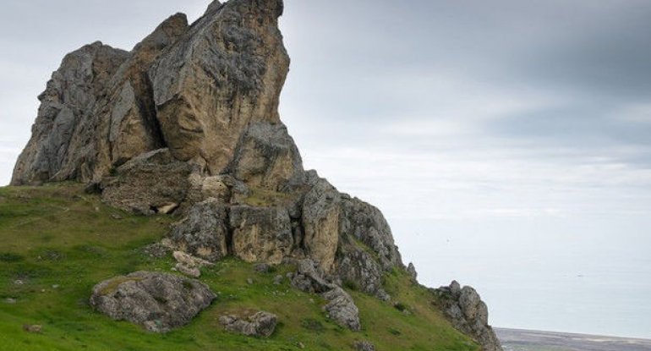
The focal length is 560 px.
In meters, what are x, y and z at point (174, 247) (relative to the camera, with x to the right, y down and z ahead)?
(-18.37, 8.75, 68.19)

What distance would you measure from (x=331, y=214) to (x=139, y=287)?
31.3m

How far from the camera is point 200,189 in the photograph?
78188mm

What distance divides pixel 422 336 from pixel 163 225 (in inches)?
1437

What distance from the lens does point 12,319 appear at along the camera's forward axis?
4206 centimetres

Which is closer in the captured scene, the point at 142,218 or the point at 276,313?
the point at 276,313

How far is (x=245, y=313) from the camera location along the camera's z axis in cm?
5641

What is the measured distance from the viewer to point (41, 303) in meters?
49.2

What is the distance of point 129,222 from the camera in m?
74.4

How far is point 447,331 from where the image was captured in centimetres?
7706

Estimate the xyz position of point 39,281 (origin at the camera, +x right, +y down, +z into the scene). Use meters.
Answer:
(-27.84, 10.28, 54.50)

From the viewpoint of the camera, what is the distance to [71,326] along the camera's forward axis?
45.2 metres

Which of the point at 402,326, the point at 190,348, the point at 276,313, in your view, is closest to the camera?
the point at 190,348

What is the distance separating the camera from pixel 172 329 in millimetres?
50844

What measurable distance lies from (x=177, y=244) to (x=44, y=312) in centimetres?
2223

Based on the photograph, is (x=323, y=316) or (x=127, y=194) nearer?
(x=323, y=316)

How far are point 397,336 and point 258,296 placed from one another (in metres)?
17.6

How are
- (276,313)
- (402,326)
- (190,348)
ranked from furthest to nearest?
(402,326) > (276,313) > (190,348)

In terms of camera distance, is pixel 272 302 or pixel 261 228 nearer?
pixel 272 302

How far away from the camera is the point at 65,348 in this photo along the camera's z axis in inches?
1439

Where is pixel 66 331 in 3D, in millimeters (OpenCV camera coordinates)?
(-20062, 12044, 43375)

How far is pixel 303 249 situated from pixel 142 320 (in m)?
29.1

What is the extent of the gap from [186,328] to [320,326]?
1515cm
